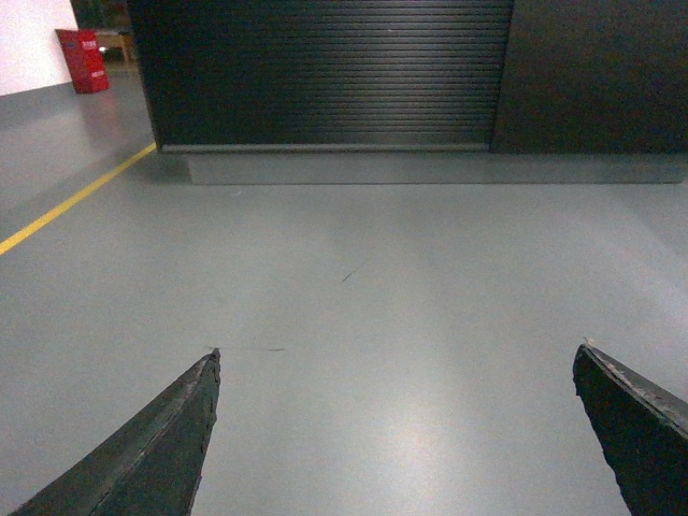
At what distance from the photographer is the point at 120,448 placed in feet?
0.231

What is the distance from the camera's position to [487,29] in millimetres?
1552

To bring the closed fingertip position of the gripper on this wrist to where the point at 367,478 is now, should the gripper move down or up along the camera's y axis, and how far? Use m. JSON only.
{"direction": "down", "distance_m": 0.332}

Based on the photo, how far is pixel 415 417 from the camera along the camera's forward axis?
0.809 metres

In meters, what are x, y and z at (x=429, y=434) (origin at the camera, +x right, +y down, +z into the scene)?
(0.139, 0.305, 0.780)

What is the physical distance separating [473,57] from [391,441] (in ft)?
4.679

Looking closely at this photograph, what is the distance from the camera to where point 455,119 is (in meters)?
1.723

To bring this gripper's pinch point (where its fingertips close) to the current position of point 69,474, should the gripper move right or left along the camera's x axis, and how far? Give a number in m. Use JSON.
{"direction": "left", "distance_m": 0.052}

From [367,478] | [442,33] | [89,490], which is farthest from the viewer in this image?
[442,33]

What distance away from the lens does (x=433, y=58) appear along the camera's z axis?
1.612m

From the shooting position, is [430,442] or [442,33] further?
[442,33]

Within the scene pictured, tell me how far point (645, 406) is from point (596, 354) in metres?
0.016

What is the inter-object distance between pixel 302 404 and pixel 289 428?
5.2 centimetres

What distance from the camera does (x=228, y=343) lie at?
37.73 inches

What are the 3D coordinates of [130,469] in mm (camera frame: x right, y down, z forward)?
(-34, 31, 66)

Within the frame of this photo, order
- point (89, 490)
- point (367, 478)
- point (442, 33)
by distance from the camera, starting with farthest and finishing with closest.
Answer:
point (442, 33)
point (367, 478)
point (89, 490)

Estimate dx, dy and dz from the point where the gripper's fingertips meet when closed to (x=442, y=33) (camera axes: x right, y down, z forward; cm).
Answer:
(31.8, -87.4, 146.6)

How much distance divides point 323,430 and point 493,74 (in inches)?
57.28

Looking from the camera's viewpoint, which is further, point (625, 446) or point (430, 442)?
point (430, 442)

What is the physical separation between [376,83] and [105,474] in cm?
177.4

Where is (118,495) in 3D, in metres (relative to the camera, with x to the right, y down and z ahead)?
(-0.034, 0.034, 0.063)

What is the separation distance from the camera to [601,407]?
0.086 metres

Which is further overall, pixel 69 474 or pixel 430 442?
pixel 430 442

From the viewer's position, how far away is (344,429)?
789 mm

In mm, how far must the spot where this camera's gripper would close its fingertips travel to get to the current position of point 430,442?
740

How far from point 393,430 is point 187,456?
0.762m

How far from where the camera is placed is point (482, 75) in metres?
1.634
